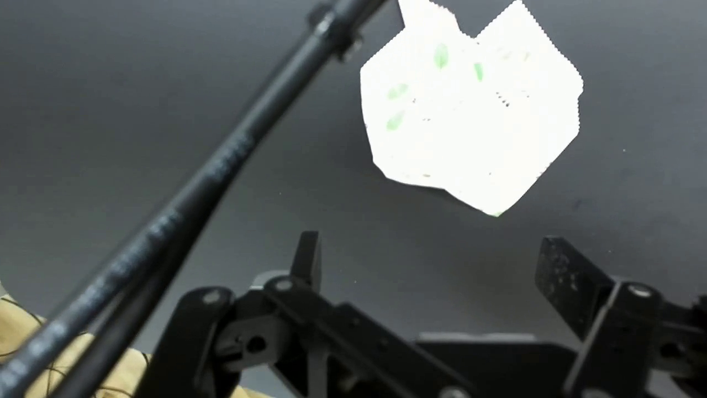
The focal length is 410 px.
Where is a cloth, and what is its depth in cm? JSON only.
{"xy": [469, 121], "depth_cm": 32.2}
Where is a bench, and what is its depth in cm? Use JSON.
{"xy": [138, 105], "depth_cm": 36.2}
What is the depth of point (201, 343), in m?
0.090
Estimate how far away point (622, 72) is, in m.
0.295
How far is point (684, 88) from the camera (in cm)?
29.4
